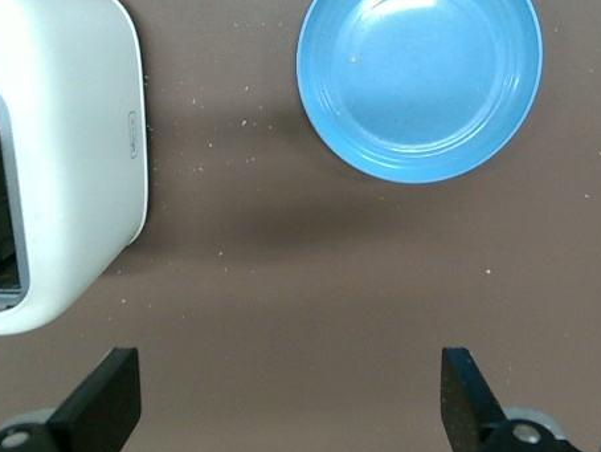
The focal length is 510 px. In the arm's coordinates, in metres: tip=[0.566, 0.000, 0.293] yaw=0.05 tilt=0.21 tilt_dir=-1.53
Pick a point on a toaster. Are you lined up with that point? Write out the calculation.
Toaster: at (19, 58)
Spot straight below the gripper: (313, 134)
Offset right in the image ≈ -0.155 m
Offset up in the image ≈ 0.085 m
Image right, in the arm's axes = (cos(yaw), sin(yaw)) = (cos(0.05), sin(0.05)) = (0.999, 0.050)
Image up, in the arm's axes = (-sin(yaw), cos(yaw)) = (-0.050, 0.999)
Move = offset right * image right + offset up * image up = -0.155 * (0.999, 0.050) + 0.085 * (-0.050, 0.999) = (-0.159, 0.077) m
Goal = tip + move = (0.566, 0.000) + (-0.159, 0.077) = (0.407, 0.077) m
Distance to move = sqrt((-0.159)^2 + 0.077^2) = 0.177 m
Lined up (within 0.02 m)? 0.177 >= 0.02, so no
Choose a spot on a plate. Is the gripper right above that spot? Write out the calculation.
Plate: at (421, 49)
Spot straight below the gripper: (313, 134)
Offset right in the image ≈ 0.093 m
Offset up in the image ≈ 0.072 m
Image right, in the arm's axes = (cos(yaw), sin(yaw)) = (cos(0.05), sin(0.05)) = (0.999, 0.050)
Image up, in the arm's axes = (-sin(yaw), cos(yaw)) = (-0.050, 0.999)
Move = offset right * image right + offset up * image up = 0.093 * (0.999, 0.050) + 0.072 * (-0.050, 0.999) = (0.089, 0.077) m
Goal = tip + move = (0.566, 0.000) + (0.089, 0.077) = (0.655, 0.077) m
Distance to move = sqrt(0.089^2 + 0.077^2) = 0.118 m
Lined up (within 0.02 m)? 0.118 >= 0.02, so no
